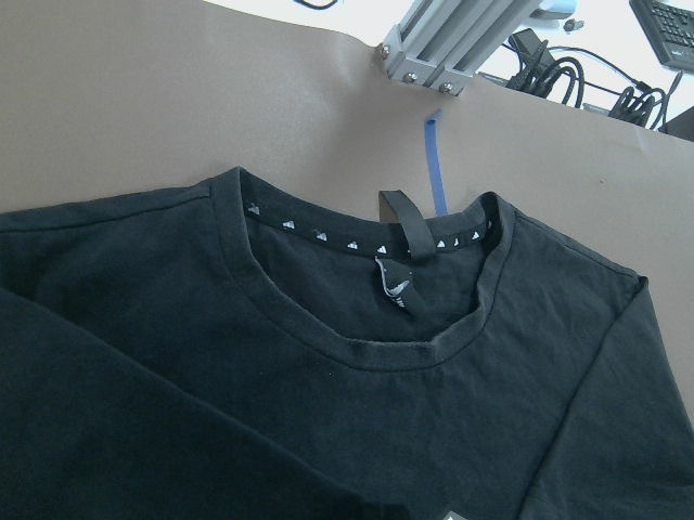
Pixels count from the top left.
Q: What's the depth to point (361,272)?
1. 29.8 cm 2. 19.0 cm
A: 1
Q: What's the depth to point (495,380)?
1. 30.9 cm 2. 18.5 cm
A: 1
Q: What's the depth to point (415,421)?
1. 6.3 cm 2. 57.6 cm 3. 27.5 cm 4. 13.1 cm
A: 3
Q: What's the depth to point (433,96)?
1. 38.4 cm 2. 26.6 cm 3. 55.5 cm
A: 1
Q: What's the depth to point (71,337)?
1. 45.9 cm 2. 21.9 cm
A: 2
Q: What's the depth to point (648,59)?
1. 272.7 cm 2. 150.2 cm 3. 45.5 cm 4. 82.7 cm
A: 4
